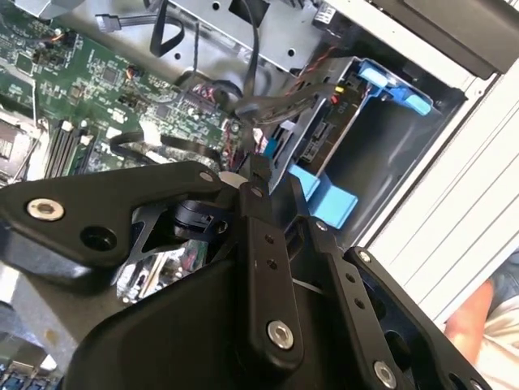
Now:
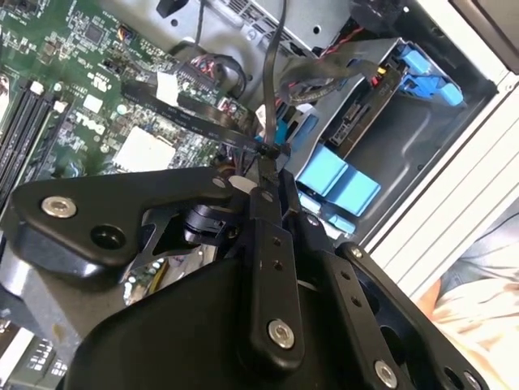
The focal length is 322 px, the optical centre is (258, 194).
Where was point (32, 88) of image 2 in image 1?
[63, 127]
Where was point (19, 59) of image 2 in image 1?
[54, 103]
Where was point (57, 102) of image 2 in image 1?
[82, 137]
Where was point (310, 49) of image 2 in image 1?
[287, 70]
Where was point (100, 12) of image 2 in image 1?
[113, 56]
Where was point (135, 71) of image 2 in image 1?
[145, 103]
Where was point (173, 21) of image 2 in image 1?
[177, 55]
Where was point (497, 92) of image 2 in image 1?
[466, 98]
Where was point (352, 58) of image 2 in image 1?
[326, 76]
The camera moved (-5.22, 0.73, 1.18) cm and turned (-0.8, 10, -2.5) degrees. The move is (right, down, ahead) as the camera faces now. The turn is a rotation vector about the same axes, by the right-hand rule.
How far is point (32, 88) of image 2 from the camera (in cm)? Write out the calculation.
Match in image 1: (63, 127)
Lens distortion: small
Corrected for the turn = (63, 127) rotated by (0.8, -10, 2.5) degrees = (-21, 102)
Parallax in x = -21 - 32 = -53 px
Pixels from centre = -21 - 258 = -279 px
Depth = (focal length * move right - pixels from centre * move ahead) / parallax = (322 * (-5.22) - (-279) * 1.18) / (-53) = (-1680.84 - (-329.22)) / (-53) = -1351.62 / (-53) = 25.5 cm
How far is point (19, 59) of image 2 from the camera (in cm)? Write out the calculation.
Match in image 1: (54, 103)
Lens distortion: small
Corrected for the turn = (54, 103) rotated by (0.8, -10, 2.5) degrees = (-32, 73)
Parallax in x = -32 - 19 = -51 px
Pixels from centre = -32 - 258 = -290 px
Depth = (focal length * move right - pixels from centre * move ahead) / parallax = (322 * (-5.22) - (-290) * 1.18) / (-51) = (-1680.84 - (-342.2)) / (-51) = -1338.64 / (-51) = 26.2 cm
